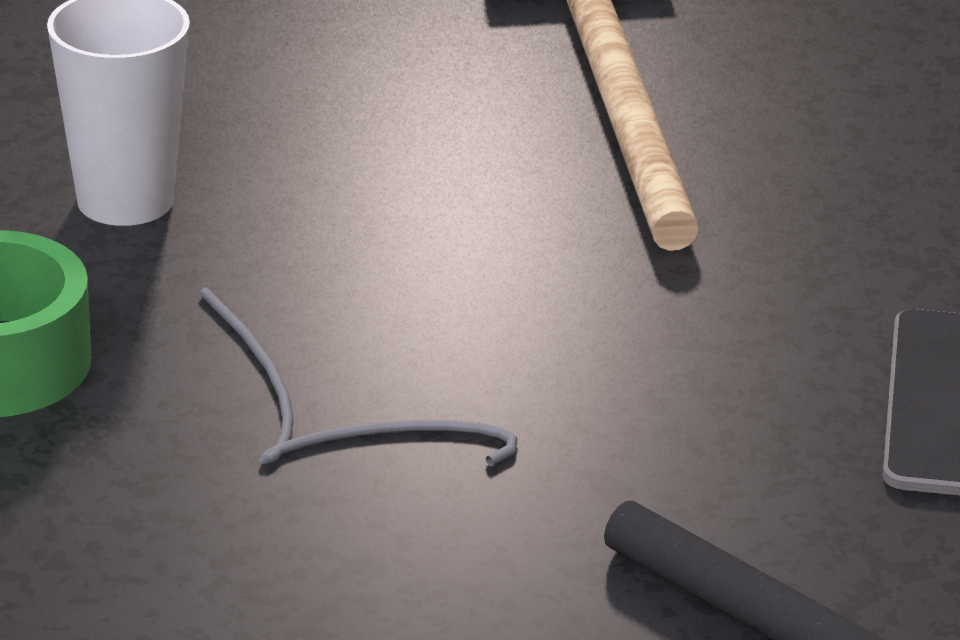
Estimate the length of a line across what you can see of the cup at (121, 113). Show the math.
True size ≈ 6.2 cm
Edge pixels: (62, 113), (180, 113)
Apparent size = 180 - 62 = 118 px
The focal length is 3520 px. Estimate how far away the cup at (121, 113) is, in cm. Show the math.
Distance from the camera = focal length × true size / apparent size = 3520 × 6.2 / 118 = 184.9 cm
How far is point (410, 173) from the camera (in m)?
1.940
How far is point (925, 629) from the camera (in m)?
1.612
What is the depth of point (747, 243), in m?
1.887
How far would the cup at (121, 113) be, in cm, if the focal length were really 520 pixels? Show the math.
Distance from the camera = focal length × true size / apparent size = 520 × 6.2 / 118 = 27.3 cm
